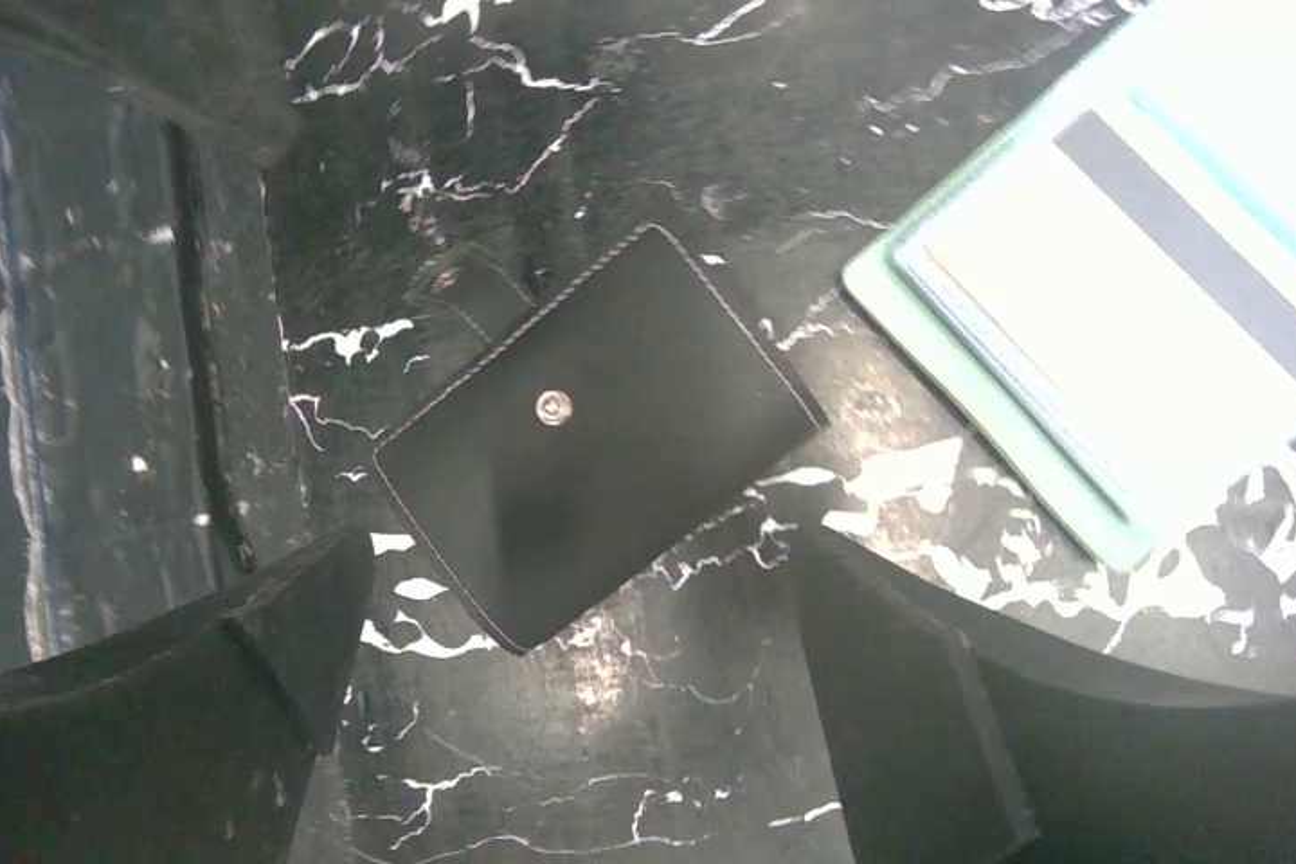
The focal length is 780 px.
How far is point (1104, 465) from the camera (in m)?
0.19
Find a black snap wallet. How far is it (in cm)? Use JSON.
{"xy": [600, 459], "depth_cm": 19.8}
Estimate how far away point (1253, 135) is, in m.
0.18
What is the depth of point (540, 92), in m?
0.23
